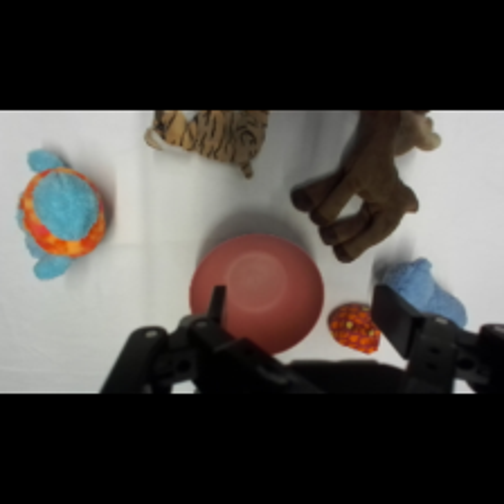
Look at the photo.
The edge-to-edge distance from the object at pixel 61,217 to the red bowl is 4.9in.
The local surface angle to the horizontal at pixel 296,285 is 50°.
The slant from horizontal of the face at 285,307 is 48°.
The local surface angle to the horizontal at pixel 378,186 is 11°.
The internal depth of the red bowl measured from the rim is 2.2in.
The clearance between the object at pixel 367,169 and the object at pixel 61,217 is 9.3in.
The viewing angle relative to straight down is 17°.
